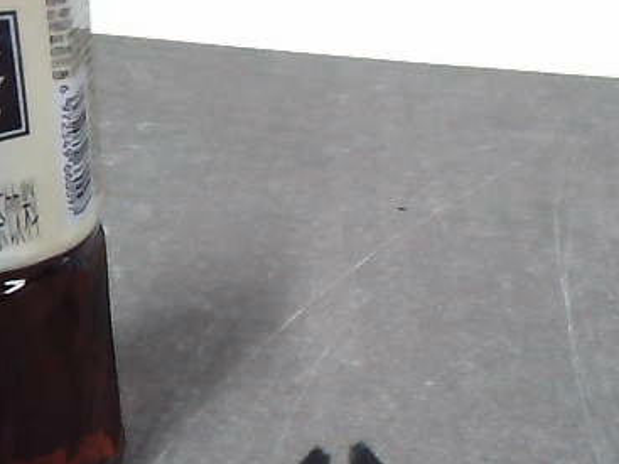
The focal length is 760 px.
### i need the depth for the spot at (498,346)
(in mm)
345 mm

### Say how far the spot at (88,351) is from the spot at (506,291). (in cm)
23.4 cm

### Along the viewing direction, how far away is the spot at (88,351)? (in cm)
22.3 cm

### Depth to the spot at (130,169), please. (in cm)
47.1 cm

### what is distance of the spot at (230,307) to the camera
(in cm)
35.5 cm

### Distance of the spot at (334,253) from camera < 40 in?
yes

